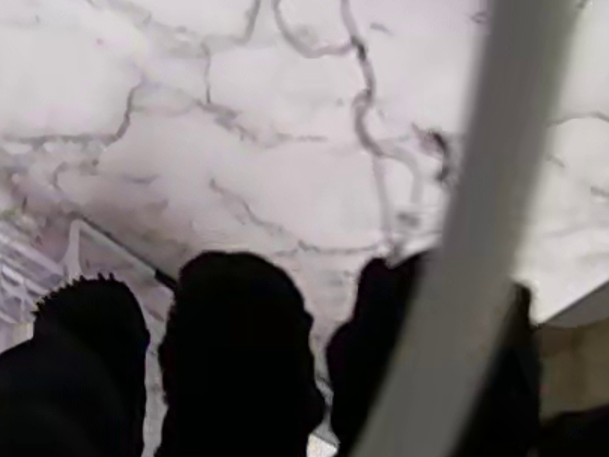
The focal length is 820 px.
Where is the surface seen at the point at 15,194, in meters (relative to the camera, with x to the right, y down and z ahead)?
(-0.116, -0.013, 0.326)

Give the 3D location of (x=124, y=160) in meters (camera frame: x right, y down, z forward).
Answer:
(-0.070, -0.025, 0.318)

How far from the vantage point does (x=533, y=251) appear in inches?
15.61

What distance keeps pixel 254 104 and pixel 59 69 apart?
69 mm

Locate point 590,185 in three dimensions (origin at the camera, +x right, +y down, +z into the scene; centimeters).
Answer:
(11.8, -1.6, 36.2)

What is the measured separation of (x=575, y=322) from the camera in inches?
30.77

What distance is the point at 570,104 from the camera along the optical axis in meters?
0.322

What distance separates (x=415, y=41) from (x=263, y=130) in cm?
6.2

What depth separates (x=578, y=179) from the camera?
14.05 inches

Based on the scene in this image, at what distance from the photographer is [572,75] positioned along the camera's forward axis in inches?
12.20

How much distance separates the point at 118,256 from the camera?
360 mm

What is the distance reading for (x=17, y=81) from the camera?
0.922ft

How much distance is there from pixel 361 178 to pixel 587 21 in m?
0.098

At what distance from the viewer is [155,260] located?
372 mm

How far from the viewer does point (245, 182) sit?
0.335 meters
